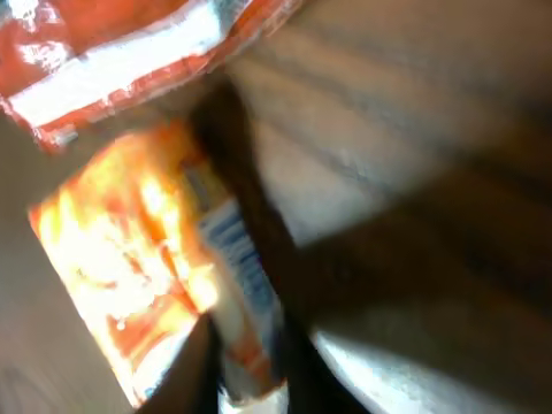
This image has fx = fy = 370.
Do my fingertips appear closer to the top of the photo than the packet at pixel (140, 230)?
No.
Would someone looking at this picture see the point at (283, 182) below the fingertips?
No.
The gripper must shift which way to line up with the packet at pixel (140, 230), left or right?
Left!
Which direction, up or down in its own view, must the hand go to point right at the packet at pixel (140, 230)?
I'd say up.
